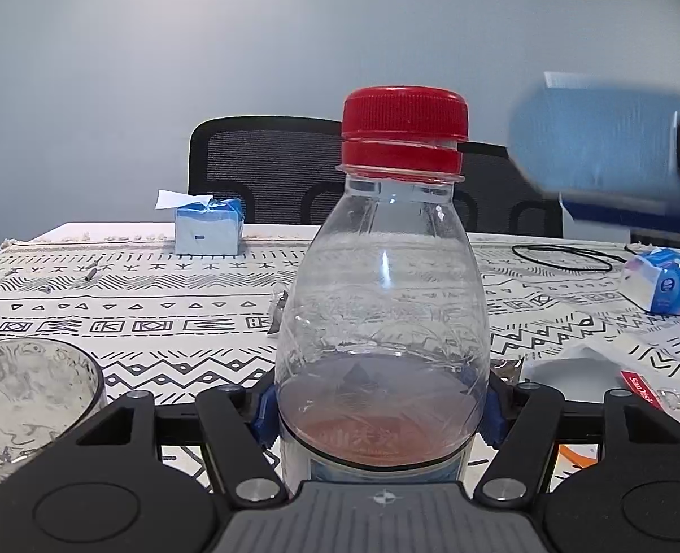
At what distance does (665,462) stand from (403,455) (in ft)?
0.201

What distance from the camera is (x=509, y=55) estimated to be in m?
1.594

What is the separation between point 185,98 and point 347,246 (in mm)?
1646

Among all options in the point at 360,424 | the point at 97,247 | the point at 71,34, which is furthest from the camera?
the point at 71,34

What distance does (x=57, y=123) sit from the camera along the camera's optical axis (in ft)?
4.466

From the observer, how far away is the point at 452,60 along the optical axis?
62.09 inches

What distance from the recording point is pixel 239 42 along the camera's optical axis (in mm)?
1440

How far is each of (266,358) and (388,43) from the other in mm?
1597

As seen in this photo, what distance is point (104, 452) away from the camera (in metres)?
0.068

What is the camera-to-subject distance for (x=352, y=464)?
0.098m

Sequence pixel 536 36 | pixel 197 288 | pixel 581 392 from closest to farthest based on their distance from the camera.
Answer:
pixel 581 392 → pixel 197 288 → pixel 536 36

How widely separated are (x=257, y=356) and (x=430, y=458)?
0.803ft

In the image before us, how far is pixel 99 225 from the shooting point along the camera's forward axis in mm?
775

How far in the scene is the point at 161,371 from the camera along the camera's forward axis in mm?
287

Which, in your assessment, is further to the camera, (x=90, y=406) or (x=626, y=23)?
(x=626, y=23)

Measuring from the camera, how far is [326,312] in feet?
0.320

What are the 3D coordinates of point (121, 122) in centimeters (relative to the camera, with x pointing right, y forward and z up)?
(-88.2, 142.9, 60.3)

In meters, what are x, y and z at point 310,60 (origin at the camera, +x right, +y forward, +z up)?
(-0.133, 1.506, 0.851)

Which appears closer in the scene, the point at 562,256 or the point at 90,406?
the point at 90,406

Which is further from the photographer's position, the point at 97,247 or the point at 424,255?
the point at 97,247

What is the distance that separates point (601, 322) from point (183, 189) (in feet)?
4.947

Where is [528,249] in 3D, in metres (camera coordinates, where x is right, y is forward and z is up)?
(0.388, 0.803, 0.055)

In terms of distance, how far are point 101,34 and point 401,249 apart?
1858 mm
